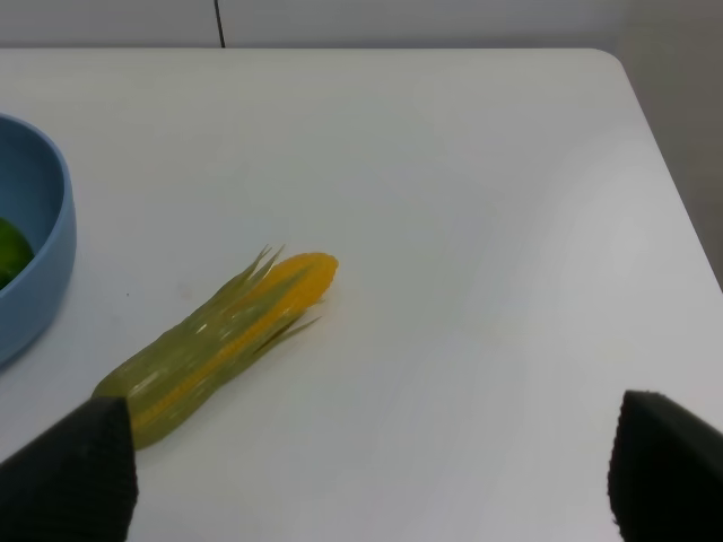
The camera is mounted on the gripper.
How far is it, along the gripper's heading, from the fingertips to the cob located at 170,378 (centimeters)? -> Around 24.9 centimeters.
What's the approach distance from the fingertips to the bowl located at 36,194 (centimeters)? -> Around 36.5 centimeters.
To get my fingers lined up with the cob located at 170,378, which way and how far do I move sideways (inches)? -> 4.2 inches to the left.
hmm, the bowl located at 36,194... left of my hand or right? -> Left.
